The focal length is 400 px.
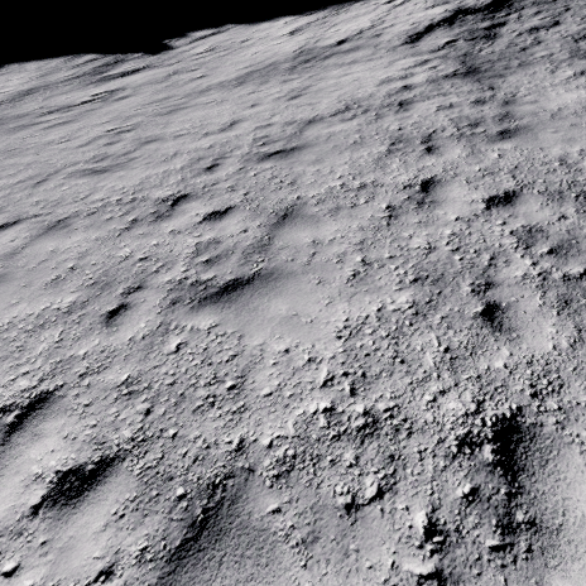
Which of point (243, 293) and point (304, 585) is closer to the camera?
point (304, 585)

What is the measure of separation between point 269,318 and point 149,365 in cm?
133

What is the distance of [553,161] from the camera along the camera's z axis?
20.7 ft

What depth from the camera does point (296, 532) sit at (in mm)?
2882

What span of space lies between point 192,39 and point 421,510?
80.1 ft

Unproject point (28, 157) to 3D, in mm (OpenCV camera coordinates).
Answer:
(-7142, -3670, 10087)

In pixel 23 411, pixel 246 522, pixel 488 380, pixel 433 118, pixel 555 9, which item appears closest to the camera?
pixel 246 522

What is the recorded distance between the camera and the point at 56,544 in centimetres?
295

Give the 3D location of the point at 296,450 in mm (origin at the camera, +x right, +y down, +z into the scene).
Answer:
(10, 1202, 3306)

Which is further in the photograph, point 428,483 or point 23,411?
point 23,411

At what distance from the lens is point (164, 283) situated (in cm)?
513

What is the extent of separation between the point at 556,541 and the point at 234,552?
1.98m

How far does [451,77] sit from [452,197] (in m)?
6.27

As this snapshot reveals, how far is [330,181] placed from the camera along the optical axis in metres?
6.74

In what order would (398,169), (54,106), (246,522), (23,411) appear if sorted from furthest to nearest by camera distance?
(54,106)
(398,169)
(23,411)
(246,522)

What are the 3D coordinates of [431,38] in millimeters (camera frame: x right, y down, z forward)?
(4700, -8725, 13306)

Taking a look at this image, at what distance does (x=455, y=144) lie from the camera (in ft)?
23.6

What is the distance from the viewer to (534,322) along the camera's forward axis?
4.01 meters

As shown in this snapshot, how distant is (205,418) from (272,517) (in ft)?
3.26

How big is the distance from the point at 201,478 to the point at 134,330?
1982 mm

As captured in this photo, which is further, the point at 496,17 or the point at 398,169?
the point at 496,17

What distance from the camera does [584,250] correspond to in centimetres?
471

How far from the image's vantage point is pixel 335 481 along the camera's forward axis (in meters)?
3.10
